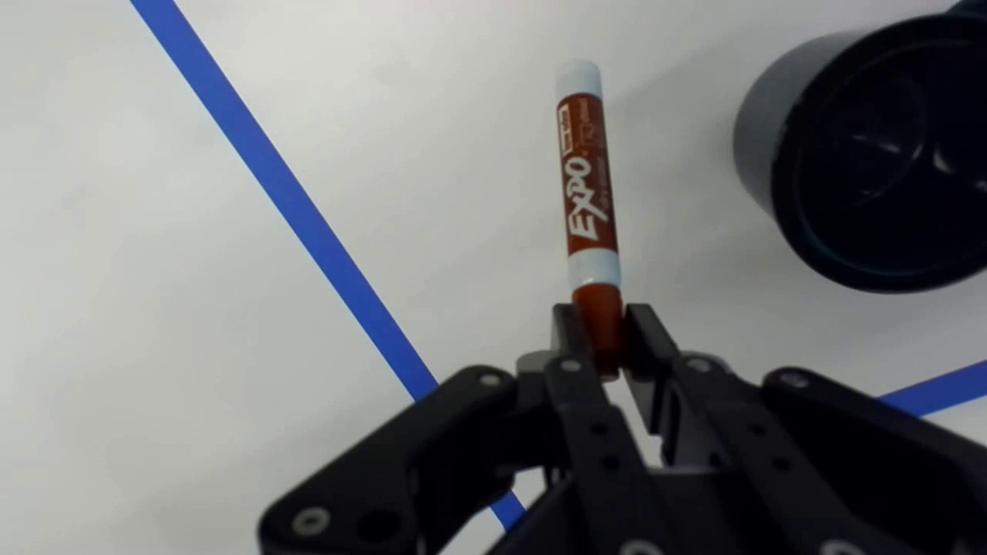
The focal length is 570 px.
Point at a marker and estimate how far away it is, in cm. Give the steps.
Pixel: (587, 195)
Endpoints: (565, 223), (613, 218)
Apparent size = √((613 − 565)² + (223 − 218)²) = 48 px
Actual size ≈ 1.6 cm
Distance = focal length × actual size / apparent size = 570 × 1.6 / 48 = 19.0 cm
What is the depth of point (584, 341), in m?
0.143
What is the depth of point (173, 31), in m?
0.322
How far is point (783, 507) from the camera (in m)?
0.077
